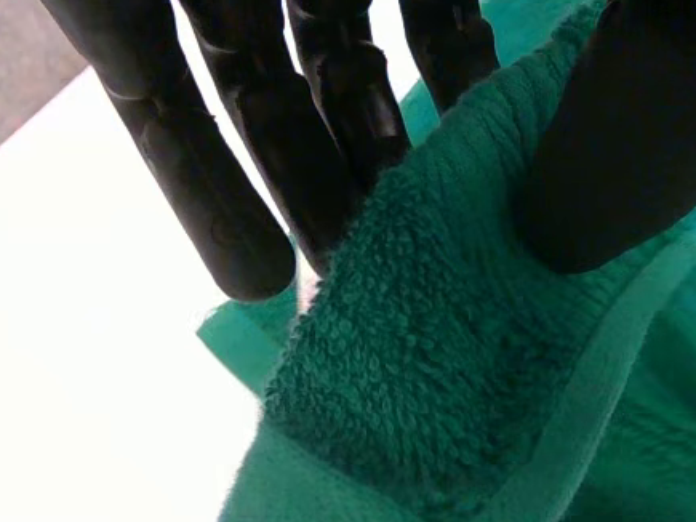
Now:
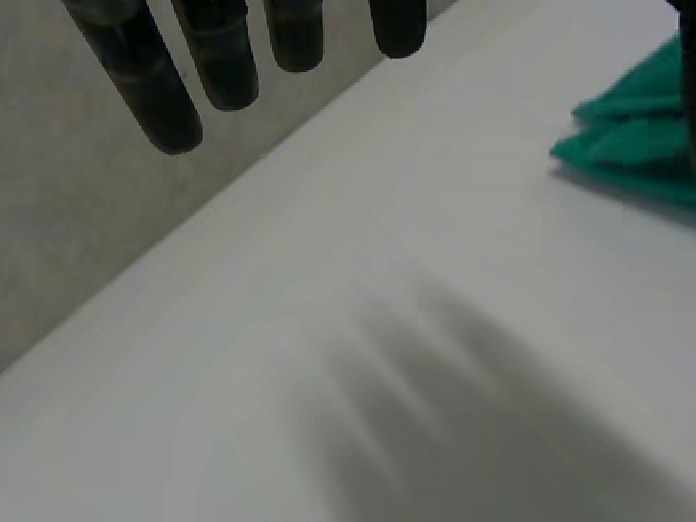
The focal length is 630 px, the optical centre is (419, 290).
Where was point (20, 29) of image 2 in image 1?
out of view
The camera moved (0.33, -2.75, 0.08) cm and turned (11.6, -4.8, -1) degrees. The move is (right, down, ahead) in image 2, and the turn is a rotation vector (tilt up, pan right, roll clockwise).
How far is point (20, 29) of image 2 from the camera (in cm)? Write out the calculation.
In image 1: out of view, so can't triangulate
Depth by eye ≈ 51.7 cm
